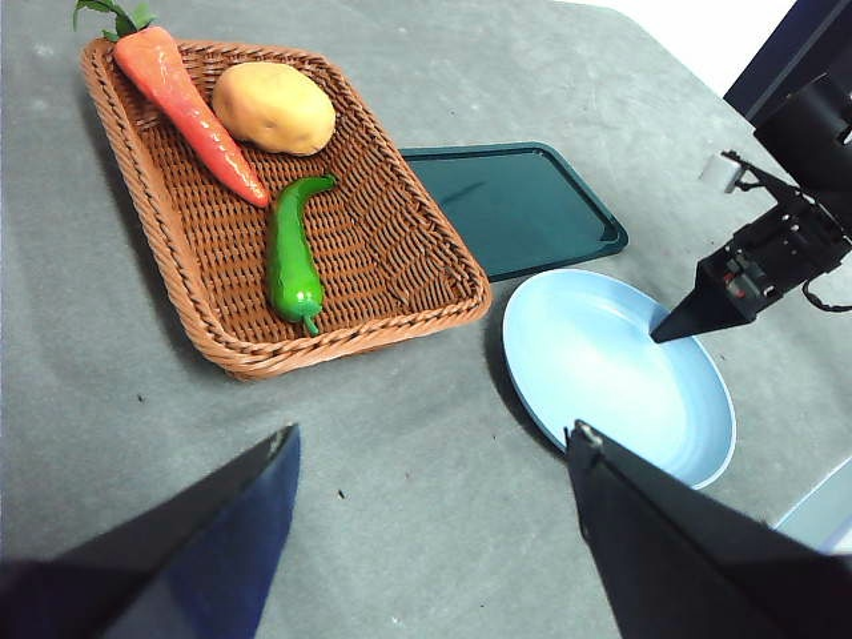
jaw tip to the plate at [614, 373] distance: 384 millimeters.
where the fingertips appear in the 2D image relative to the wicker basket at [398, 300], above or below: Below.
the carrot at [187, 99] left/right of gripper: Left.
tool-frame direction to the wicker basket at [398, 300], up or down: Down.
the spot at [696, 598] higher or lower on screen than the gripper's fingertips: Lower.
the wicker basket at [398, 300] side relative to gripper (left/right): Left.
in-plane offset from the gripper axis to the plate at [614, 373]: 144 millimeters to the right, 139 millimeters down.
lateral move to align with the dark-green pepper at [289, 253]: 93 millimeters to the left.
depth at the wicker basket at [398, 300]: 436 millimeters.
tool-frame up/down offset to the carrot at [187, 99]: 68 millimeters up.
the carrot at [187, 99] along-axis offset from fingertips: 318 millimeters.
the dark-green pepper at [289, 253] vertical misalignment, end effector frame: 23 millimeters down.
